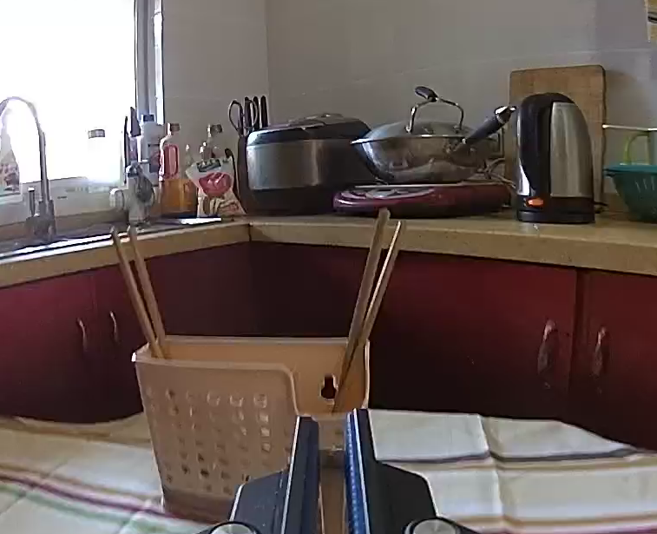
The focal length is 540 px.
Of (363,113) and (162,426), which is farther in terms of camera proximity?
(363,113)

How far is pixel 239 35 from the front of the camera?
1774mm

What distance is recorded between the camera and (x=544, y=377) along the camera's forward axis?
2.369ft

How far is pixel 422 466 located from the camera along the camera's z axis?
483 millimetres

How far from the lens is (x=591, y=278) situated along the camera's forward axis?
657mm

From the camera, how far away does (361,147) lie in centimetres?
114.3

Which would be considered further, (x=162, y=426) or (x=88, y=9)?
(x=88, y=9)

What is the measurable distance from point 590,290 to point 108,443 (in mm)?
639

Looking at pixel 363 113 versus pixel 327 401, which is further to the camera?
pixel 363 113

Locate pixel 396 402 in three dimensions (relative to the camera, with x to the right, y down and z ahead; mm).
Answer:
(122, 244, 934)

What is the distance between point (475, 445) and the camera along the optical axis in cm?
53.1

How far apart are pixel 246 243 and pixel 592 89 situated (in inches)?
34.33

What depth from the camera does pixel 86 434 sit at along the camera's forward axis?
576 millimetres

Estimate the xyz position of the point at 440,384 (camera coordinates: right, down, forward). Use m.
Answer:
(0.187, 0.194, 0.858)

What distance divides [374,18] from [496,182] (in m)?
0.746

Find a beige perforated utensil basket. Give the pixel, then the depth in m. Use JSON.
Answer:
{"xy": [232, 419], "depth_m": 0.384}

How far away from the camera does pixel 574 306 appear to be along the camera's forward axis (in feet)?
2.224

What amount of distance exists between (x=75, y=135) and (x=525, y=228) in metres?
1.326
